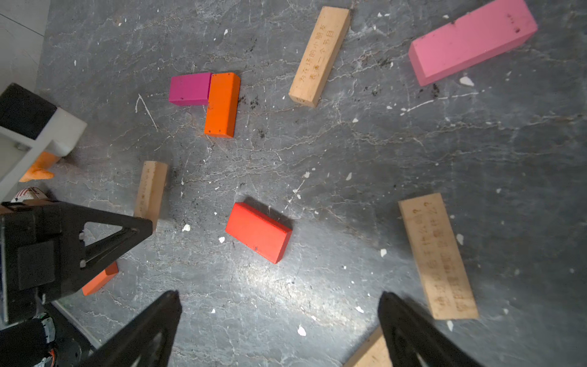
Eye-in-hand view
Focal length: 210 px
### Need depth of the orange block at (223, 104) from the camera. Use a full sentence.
The range from the camera to the orange block at (223, 104) is 8.4 inches.

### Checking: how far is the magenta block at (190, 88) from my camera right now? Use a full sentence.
The z-distance from the camera to the magenta block at (190, 88) is 9.1 inches.

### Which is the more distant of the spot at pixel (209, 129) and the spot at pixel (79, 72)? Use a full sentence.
Of the two, the spot at pixel (209, 129) and the spot at pixel (79, 72), the farther is the spot at pixel (79, 72).

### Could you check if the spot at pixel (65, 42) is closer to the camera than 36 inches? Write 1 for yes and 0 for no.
1

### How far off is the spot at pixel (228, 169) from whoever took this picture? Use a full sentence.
The distance between the lens and the spot at pixel (228, 169) is 8.8 inches.

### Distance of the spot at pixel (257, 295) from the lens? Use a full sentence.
The spot at pixel (257, 295) lies at roughly 8.0 inches from the camera.

